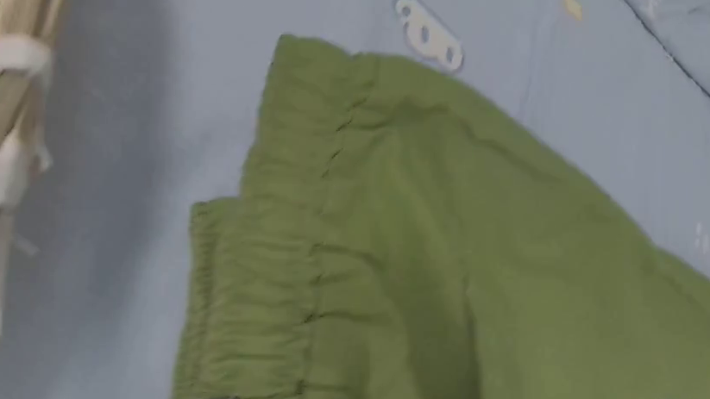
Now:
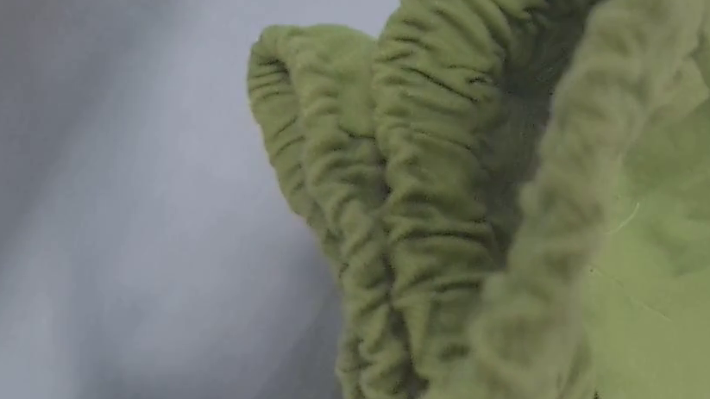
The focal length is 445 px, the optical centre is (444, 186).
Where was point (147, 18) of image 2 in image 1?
[132, 235]
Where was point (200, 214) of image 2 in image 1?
[171, 376]
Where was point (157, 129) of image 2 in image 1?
[142, 319]
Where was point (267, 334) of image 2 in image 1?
out of view
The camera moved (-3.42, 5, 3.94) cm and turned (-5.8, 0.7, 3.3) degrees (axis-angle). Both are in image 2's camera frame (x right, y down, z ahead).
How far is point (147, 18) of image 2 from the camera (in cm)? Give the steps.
Match in image 1: (132, 235)
Lens distortion: too large to triangulate
Estimated depth ~ 9.2 cm
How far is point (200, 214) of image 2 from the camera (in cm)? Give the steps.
Match in image 1: (171, 376)
Lens distortion: too large to triangulate
Estimated depth ~ 9.4 cm
